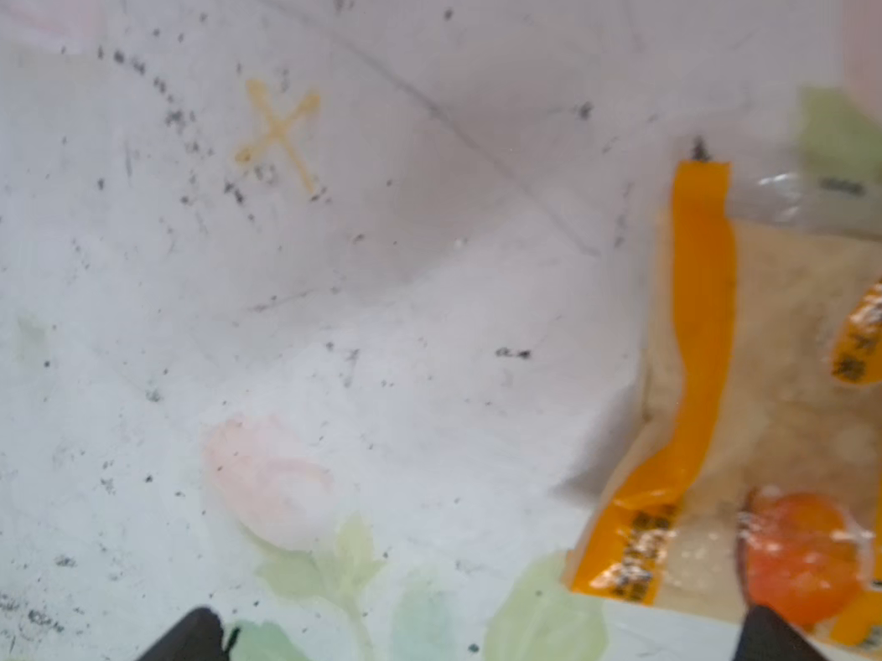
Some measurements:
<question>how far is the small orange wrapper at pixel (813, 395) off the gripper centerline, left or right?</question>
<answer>Approximately 6.9 cm right.</answer>
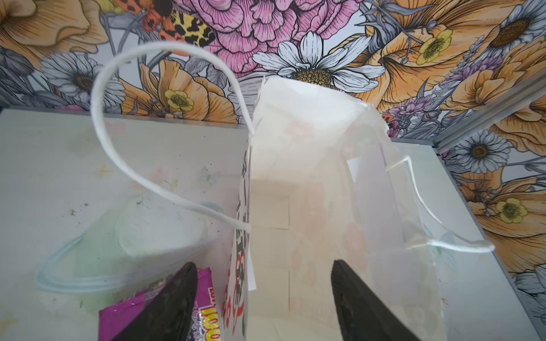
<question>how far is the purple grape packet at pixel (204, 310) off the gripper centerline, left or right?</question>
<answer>Approximately 7.8 cm left.</answer>
